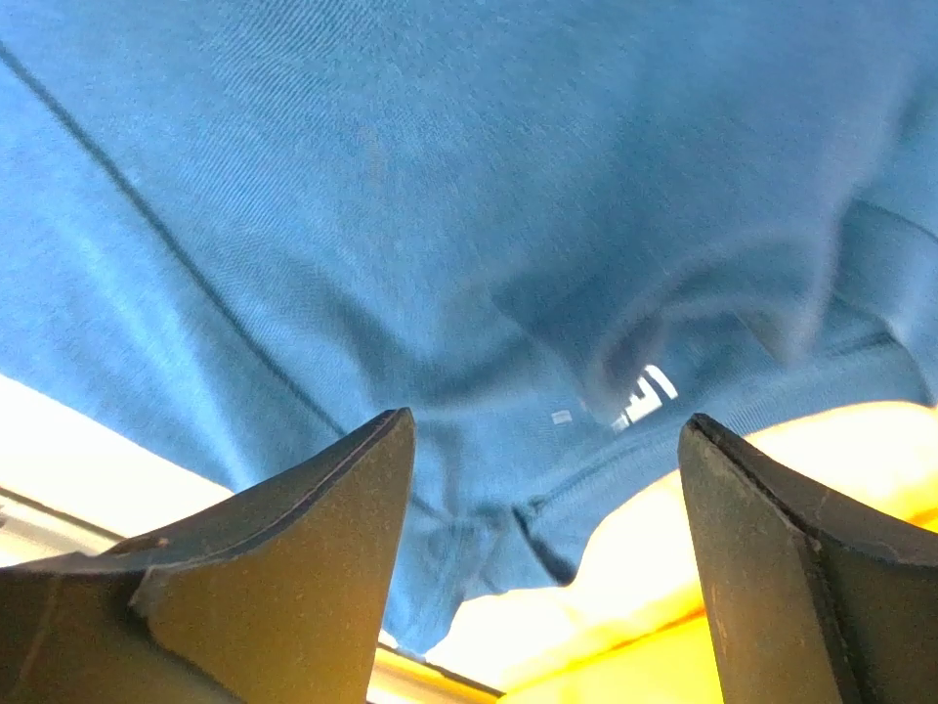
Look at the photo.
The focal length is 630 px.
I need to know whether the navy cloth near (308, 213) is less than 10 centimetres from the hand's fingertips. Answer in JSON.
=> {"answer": true}
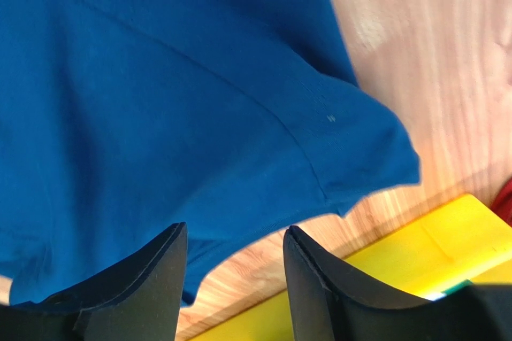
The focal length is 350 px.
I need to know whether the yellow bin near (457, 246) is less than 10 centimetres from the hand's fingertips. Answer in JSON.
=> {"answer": false}
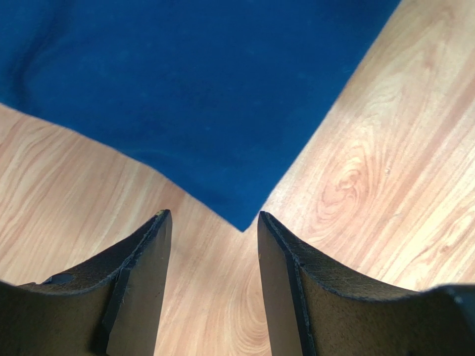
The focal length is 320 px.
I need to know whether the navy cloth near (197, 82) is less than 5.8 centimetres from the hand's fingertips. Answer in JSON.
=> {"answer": false}
